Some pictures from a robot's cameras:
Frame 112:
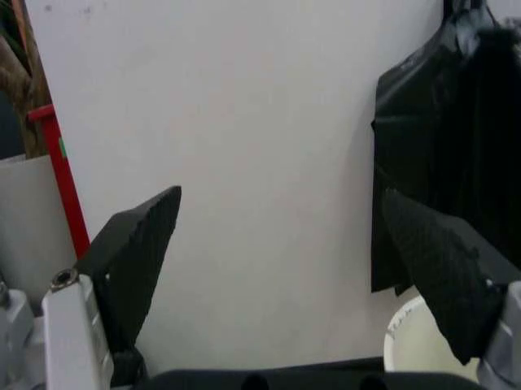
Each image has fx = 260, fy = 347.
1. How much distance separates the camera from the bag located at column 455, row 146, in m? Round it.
0.46
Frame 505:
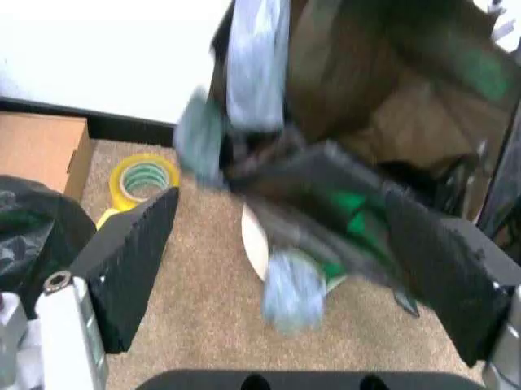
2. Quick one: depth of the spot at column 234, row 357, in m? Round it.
0.40
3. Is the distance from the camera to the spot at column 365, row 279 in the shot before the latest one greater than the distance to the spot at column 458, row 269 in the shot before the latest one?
Yes.
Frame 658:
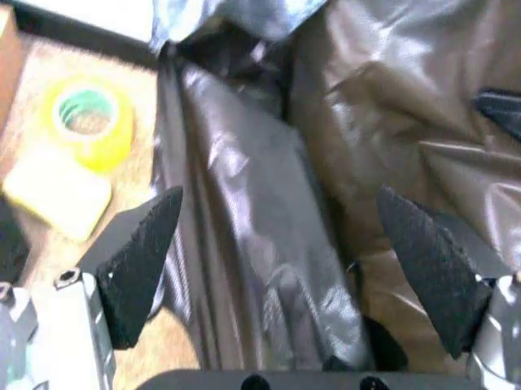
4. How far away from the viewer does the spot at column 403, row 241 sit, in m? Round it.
0.10
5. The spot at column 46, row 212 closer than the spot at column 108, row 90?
Yes.
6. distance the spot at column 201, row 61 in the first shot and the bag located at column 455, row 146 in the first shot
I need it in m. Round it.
0.47
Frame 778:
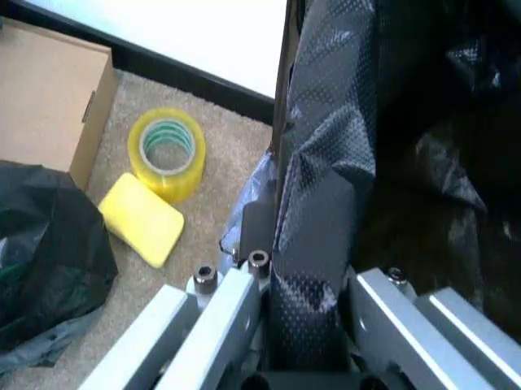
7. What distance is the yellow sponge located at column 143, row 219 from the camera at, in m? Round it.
0.39
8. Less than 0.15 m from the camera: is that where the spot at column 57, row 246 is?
No.
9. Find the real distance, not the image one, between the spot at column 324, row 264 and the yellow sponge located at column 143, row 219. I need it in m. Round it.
0.36
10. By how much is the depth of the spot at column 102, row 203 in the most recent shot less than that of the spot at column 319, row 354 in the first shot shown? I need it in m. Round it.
0.23
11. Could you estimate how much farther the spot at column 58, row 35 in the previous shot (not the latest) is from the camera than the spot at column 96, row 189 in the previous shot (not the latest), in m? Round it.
0.08
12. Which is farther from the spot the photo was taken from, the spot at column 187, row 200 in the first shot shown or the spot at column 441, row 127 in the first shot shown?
spot at column 187, row 200 in the first shot shown
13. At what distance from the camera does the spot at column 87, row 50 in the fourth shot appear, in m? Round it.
0.44
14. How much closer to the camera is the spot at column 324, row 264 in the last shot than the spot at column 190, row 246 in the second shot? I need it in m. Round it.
0.41
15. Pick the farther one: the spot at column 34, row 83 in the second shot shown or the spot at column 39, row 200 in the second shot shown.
spot at column 34, row 83 in the second shot shown
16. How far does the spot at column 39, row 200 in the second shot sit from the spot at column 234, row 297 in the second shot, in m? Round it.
0.29
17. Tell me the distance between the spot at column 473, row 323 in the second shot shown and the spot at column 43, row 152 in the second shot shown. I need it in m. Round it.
0.59
